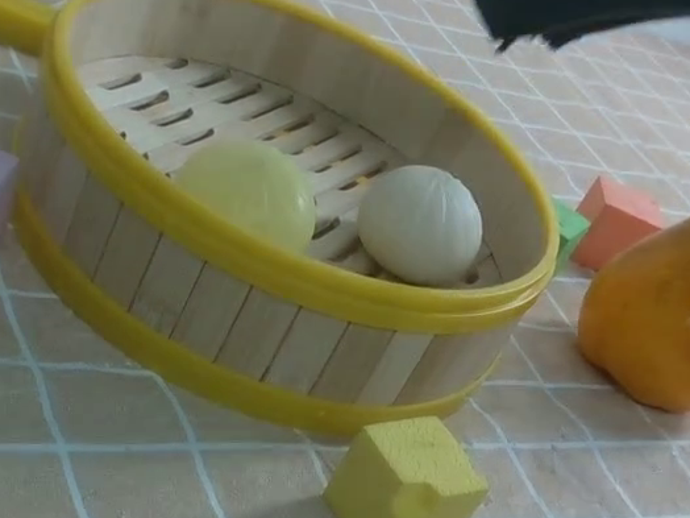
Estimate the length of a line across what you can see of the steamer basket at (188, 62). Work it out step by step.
Actual size: about 19.6 cm
Edge pixels: (41, 87), (510, 337)
Apparent size = sqrt((510 - 41)^2 + (337 - 87)^2) = 531 px
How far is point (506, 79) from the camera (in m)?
0.787
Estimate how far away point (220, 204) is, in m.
0.421
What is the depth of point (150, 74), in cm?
52.9
